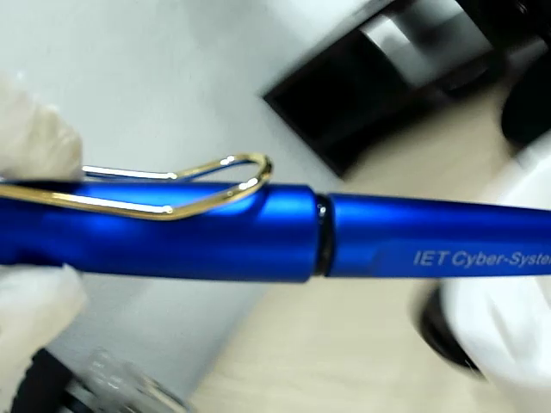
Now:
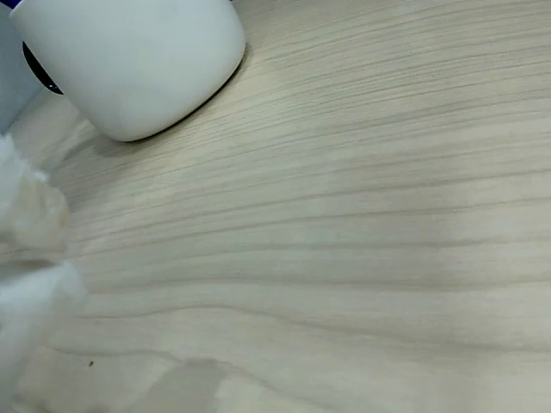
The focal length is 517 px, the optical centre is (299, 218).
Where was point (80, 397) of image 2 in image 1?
out of view
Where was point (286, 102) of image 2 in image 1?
out of view
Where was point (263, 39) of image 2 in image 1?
out of view
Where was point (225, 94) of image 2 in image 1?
out of view
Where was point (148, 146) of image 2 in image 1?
out of view
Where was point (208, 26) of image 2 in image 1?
out of view
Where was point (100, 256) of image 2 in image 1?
out of view
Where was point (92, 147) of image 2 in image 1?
out of view
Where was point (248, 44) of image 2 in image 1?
out of view
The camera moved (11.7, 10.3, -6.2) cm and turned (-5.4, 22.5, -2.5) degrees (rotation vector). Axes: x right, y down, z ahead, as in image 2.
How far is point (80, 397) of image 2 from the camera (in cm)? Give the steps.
Match in image 1: out of view, so can't triangulate
Depth by eye ≈ 11.5 cm
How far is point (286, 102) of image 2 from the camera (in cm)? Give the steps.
Match in image 1: out of view, so can't triangulate
Depth by eye ≈ 16.5 cm
